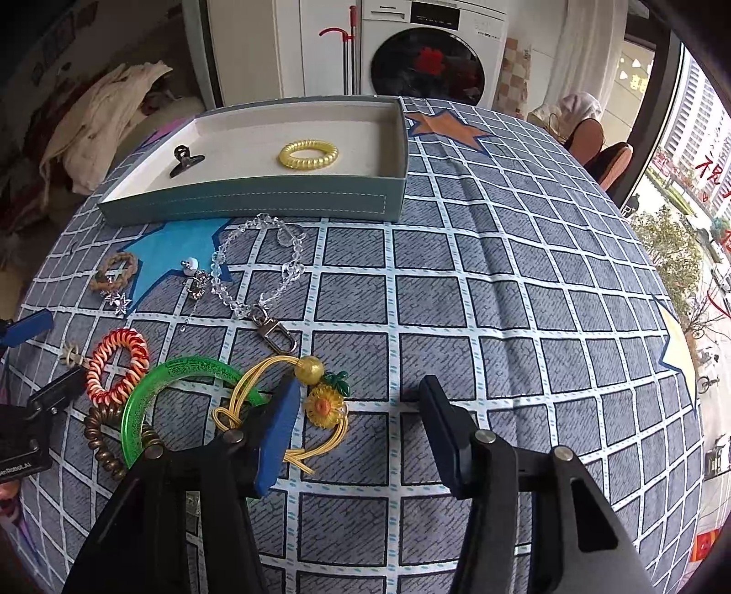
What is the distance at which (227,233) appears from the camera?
18.2cm

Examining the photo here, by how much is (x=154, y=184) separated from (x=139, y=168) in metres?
0.032

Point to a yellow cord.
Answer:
(322, 405)

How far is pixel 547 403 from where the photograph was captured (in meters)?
0.119

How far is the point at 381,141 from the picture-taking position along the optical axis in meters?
0.258

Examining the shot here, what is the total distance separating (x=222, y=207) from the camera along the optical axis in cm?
18.1

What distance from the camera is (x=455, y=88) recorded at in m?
0.870

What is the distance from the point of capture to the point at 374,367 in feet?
0.431

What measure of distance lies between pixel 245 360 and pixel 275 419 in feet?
0.186

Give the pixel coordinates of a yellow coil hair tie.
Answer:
(309, 156)

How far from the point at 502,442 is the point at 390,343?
0.249ft

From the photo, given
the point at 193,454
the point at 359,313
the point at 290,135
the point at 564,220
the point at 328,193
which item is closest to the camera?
the point at 193,454

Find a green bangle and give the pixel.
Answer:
(183, 398)

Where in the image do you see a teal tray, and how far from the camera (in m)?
(256,201), 0.177 m

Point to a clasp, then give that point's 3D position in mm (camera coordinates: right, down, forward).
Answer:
(272, 331), at (-44, 10, 140)

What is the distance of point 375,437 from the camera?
114 millimetres

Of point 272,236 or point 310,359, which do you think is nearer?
point 310,359

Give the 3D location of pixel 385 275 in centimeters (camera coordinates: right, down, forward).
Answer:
(1.6, -2.1, 16.2)

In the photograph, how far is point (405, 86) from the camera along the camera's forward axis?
90.6 cm

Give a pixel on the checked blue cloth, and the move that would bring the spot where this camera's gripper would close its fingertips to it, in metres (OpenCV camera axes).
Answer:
(503,297), offset (0.087, -0.045, 0.025)

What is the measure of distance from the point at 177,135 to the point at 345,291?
0.338 m

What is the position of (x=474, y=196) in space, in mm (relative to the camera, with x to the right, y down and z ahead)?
(97, -96, 206)

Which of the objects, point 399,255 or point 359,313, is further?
point 399,255
